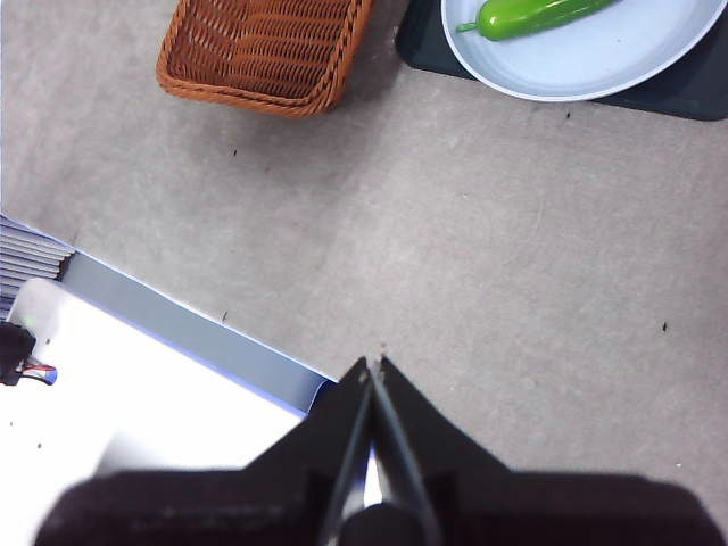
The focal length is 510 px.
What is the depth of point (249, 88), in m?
0.494
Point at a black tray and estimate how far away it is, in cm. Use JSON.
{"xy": [691, 90], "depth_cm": 35.2}
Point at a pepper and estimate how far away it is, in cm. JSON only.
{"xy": [504, 19], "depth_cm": 38.2}
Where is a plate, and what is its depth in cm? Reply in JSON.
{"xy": [597, 56], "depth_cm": 37.9}
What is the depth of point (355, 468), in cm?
9.7
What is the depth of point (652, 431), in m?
0.324
